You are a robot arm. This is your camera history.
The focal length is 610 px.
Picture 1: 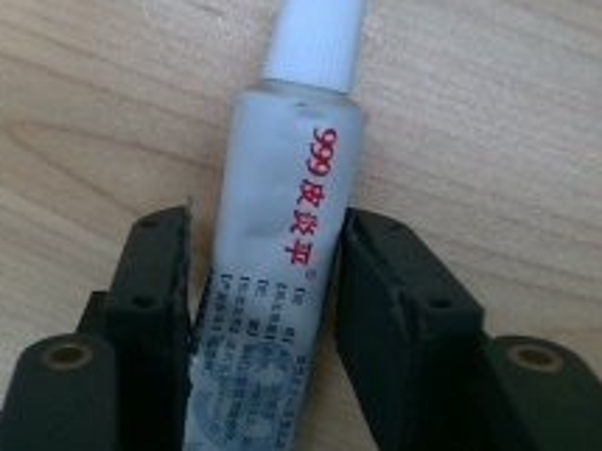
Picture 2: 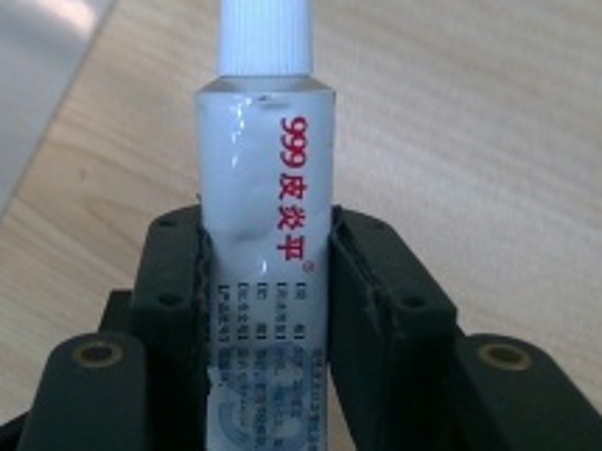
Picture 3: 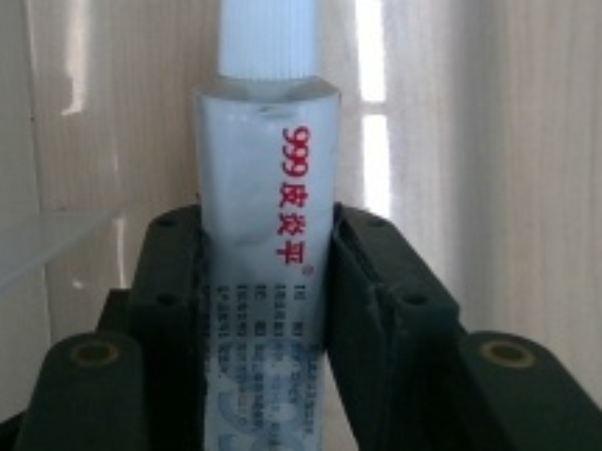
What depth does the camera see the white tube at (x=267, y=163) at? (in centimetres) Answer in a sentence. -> The white tube at (x=267, y=163) sits about 9 cm away.
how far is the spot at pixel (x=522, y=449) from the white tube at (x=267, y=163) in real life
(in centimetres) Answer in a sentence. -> It comes to 5 cm.
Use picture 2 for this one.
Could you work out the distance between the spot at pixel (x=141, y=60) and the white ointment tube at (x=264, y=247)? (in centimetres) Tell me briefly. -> Roughly 10 cm in a straight line.
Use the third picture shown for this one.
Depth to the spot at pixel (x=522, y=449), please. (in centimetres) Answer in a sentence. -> Its depth is about 6 cm.
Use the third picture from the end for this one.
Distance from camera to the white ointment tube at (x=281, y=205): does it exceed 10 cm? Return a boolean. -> False
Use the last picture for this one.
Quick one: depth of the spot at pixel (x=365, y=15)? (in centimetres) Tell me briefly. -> 13 cm or so.
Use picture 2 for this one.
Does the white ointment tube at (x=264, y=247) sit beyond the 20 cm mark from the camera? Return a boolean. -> False
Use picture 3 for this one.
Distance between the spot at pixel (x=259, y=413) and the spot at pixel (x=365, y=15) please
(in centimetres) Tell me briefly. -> Approximately 8 cm.
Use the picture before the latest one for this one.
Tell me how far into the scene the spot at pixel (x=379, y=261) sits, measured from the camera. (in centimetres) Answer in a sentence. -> That's 9 cm.
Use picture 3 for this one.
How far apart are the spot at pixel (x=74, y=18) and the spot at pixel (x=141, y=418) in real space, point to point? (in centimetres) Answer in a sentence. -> That's roughly 9 cm.
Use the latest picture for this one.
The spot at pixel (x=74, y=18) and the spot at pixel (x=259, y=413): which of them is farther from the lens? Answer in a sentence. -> I'd go with the spot at pixel (x=74, y=18).
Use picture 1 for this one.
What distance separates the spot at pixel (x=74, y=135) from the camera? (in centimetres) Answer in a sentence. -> The depth is 11 cm.
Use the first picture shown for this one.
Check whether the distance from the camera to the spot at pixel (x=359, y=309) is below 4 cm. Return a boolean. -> False
